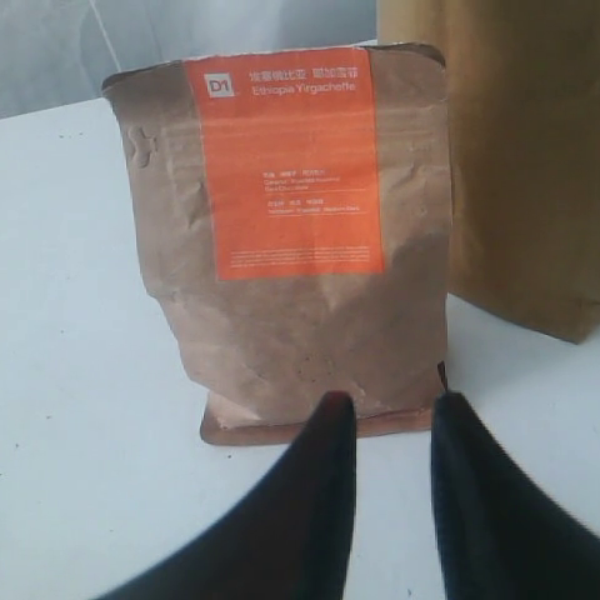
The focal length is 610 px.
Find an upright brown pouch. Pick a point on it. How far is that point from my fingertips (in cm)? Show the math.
Where the fingertips would meet: at (394, 435), depth ≈ 12.0 cm
Upright brown pouch: at (294, 239), depth ≈ 24.0 cm
Ahead = object depth − fingertip depth = 24.0 − 12.0 = 12.0 cm
Right of the fingertips ≈ -3.8 cm
Down from the fingertips ≈ -4.5 cm
Distance = √(ahead² + right² + down²) = √(12.0² + (-3.8)² + (-4.5)²) = 13.4 cm
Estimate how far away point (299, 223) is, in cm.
23.8
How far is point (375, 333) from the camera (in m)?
0.26
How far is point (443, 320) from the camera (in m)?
0.27
